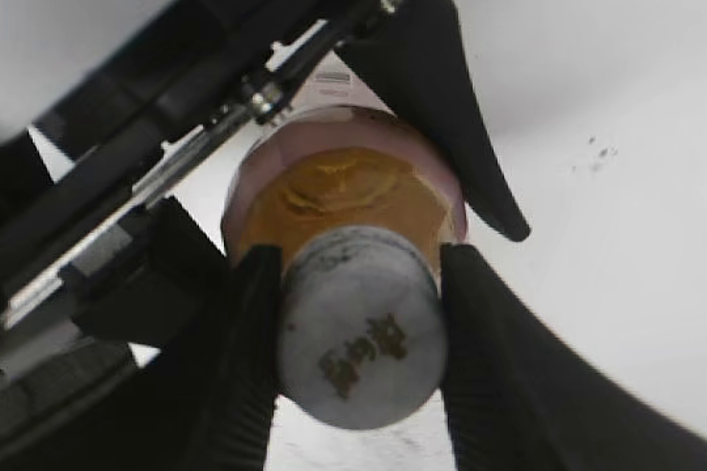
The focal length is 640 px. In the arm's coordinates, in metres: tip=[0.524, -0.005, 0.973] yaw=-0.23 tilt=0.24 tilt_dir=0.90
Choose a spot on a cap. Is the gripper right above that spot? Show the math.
Cap: at (363, 329)
Where the gripper would land: (363, 297)
Offset right in the image: about -0.003 m
Offset up in the image: about 0.004 m
Image right, in the arm's axes = (cos(yaw), sin(yaw)) = (cos(-0.23), sin(-0.23)) = (0.974, -0.228)
Image up, in the arm's axes = (-sin(yaw), cos(yaw)) = (0.228, 0.974)
Move = offset right * image right + offset up * image up = -0.003 * (0.974, -0.228) + 0.004 * (0.228, 0.974) = (-0.002, 0.005) m
New position = tip + move = (0.524, -0.005) + (-0.002, 0.005) = (0.522, 0.000) m
Distance to move = sqrt((-0.002)^2 + 0.005^2) = 0.005 m
Lined up (within 0.02 m)? 0.005 < 0.02, so yes
